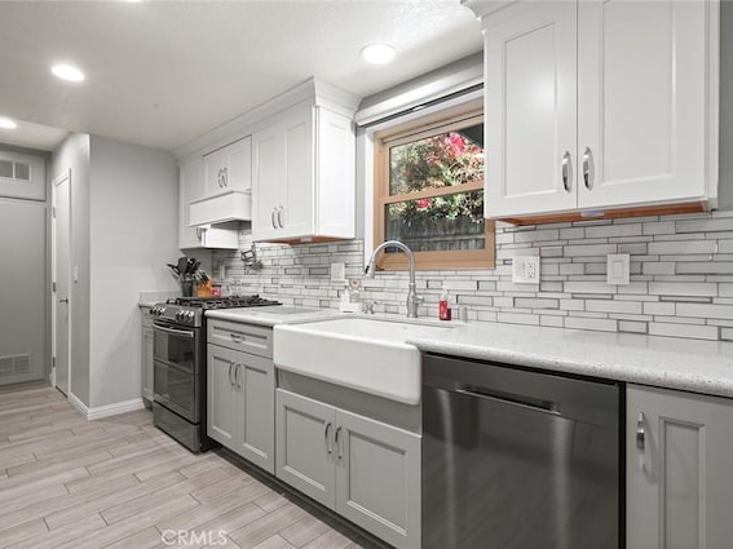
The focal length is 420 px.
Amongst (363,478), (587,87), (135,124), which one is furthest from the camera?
(135,124)

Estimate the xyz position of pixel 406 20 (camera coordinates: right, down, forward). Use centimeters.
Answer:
(18, -115, 190)

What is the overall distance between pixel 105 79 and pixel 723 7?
9.80ft

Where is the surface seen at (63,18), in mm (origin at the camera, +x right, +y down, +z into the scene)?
(-1355, -1149, 1933)

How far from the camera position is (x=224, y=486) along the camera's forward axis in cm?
238

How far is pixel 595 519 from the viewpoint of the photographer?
1122mm

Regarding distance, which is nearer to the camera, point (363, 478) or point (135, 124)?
point (363, 478)

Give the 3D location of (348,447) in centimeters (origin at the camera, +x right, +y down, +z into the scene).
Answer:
(-8, 75, 182)

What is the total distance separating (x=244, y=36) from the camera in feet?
6.79

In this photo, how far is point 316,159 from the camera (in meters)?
2.61

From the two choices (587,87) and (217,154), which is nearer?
(587,87)

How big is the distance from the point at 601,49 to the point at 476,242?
3.49ft

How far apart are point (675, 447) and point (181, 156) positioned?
416 centimetres

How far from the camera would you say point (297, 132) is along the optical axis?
2.72m

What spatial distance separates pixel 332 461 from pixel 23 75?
9.01ft

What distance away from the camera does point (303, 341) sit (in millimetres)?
1991

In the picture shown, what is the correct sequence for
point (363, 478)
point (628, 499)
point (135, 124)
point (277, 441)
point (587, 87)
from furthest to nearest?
point (135, 124)
point (277, 441)
point (363, 478)
point (587, 87)
point (628, 499)

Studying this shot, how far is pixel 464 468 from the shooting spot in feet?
4.62

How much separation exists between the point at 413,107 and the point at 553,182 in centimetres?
117

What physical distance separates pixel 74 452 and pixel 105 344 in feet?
3.19

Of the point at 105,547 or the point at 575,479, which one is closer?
the point at 575,479

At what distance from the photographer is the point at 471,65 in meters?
2.16

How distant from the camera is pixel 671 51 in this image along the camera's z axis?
1.27 m
